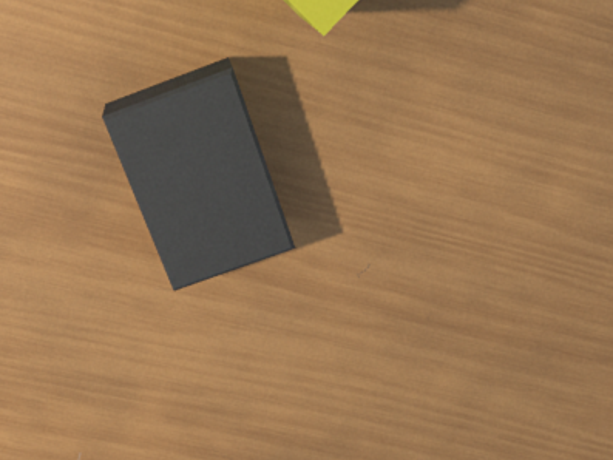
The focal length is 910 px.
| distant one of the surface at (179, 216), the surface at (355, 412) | The surface at (355, 412) |
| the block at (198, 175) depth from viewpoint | 29.2 cm |
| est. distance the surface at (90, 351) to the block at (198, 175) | 8.7 cm |
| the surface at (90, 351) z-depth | 33.1 cm |
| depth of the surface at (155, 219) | 29.4 cm |
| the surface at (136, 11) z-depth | 29.4 cm |
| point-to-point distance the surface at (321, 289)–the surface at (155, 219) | 7.3 cm |
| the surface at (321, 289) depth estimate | 33.6 cm |
